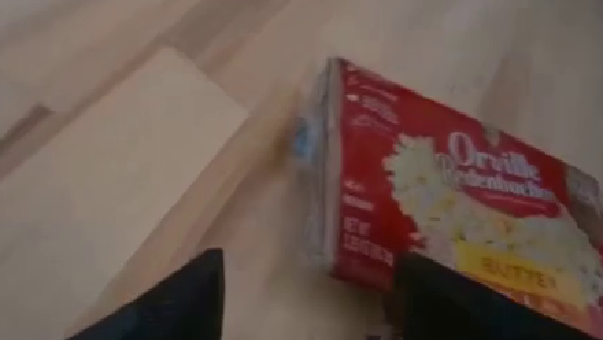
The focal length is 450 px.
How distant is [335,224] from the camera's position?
0.426ft

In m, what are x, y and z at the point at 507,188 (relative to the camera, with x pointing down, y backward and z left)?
(0.007, -0.176, -0.080)

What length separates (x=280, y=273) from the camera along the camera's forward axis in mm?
143

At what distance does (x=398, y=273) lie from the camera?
97 millimetres

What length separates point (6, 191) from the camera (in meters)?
0.11

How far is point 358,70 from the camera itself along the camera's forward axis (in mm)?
170

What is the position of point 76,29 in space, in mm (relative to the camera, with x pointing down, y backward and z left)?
(-46, -144, 74)

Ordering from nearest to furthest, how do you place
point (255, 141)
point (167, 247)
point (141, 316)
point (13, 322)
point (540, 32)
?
point (141, 316) < point (13, 322) < point (167, 247) < point (255, 141) < point (540, 32)

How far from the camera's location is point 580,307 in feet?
0.55

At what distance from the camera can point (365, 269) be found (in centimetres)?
12.8

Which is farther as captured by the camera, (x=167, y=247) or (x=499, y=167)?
(x=499, y=167)

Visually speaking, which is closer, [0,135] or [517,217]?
[0,135]

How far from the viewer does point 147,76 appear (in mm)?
149

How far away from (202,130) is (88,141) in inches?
1.45

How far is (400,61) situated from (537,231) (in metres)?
0.10

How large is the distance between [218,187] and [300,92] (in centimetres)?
5.6

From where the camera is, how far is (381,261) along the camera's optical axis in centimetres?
13.2

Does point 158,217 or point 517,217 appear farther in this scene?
point 517,217

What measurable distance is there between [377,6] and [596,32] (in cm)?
20.4

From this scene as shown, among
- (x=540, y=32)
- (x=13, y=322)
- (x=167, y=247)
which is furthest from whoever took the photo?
(x=540, y=32)

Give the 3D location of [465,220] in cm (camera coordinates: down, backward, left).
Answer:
(1.8, -15.7, -5.7)

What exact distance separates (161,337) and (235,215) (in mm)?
84

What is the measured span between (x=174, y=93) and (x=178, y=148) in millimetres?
21
